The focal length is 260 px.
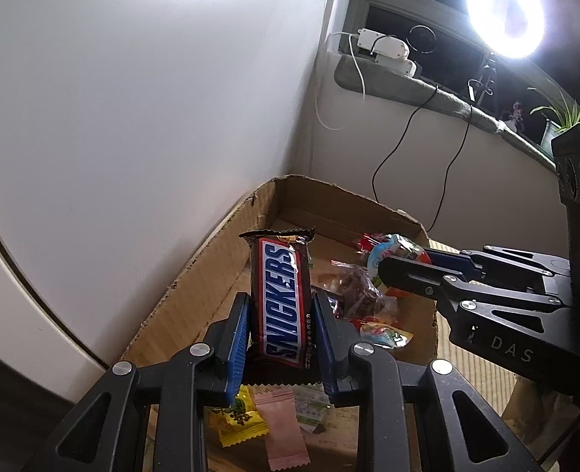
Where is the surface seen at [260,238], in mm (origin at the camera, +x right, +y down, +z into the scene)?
(-14, 1, 123)

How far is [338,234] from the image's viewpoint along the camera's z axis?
0.29 metres

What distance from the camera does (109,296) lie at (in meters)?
0.15

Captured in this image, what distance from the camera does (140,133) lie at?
0.14 m

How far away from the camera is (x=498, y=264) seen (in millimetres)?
133

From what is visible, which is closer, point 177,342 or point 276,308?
point 276,308

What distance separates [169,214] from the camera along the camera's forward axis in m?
0.20

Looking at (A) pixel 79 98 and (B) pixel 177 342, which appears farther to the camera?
(B) pixel 177 342

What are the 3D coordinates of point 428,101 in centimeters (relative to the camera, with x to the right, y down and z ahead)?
(31.0, -29.5, 46.8)

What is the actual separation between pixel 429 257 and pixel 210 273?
156 millimetres

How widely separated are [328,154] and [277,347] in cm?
57.0

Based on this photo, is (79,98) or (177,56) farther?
(177,56)

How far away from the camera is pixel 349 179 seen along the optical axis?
622 millimetres

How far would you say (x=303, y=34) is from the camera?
0.35 metres

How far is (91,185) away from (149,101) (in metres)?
0.06

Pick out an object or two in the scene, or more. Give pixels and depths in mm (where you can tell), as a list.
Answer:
- yellow packet [240, 422]: 109 mm
- ring lamp [504, 14]
- open cardboard box [202, 273]: 173 mm
- pink sachet [285, 431]: 116 mm

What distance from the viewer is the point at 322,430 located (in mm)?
120

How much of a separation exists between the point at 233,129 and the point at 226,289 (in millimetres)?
171
